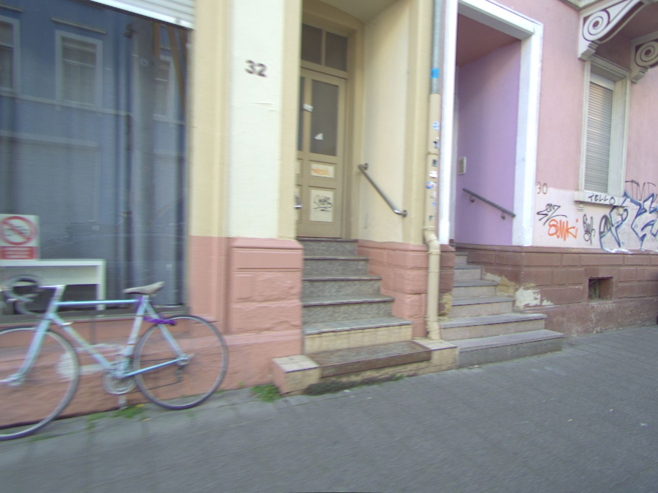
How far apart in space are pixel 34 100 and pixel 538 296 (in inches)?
233

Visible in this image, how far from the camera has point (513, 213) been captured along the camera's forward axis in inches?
212

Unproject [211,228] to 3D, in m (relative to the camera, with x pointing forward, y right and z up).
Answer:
(3.33, -0.95, 0.14)

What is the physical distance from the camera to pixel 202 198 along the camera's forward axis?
3313mm

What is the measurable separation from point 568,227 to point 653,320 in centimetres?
281

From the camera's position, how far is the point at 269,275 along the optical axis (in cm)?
353

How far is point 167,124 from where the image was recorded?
3800 mm

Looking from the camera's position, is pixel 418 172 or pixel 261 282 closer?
pixel 261 282

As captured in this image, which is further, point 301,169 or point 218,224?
point 301,169

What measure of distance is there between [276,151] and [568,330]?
495cm

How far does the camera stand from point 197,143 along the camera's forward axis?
129 inches

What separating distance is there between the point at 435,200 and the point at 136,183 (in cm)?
303

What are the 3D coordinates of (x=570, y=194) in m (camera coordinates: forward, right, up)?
(5.82, 3.51, 0.72)

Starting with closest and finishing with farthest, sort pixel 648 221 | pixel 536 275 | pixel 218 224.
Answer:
pixel 218 224 → pixel 536 275 → pixel 648 221

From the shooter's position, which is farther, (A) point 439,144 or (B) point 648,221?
(B) point 648,221

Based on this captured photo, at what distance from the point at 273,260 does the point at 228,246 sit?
40cm

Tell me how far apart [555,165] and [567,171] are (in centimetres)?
34

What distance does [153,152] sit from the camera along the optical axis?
382 cm

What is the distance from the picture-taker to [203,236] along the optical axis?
333 cm

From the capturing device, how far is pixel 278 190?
11.8ft

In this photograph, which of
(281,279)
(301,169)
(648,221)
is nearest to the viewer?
(281,279)

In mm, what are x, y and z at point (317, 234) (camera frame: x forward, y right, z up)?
(4975, -140, 140)

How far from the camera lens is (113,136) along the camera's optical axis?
3525 mm
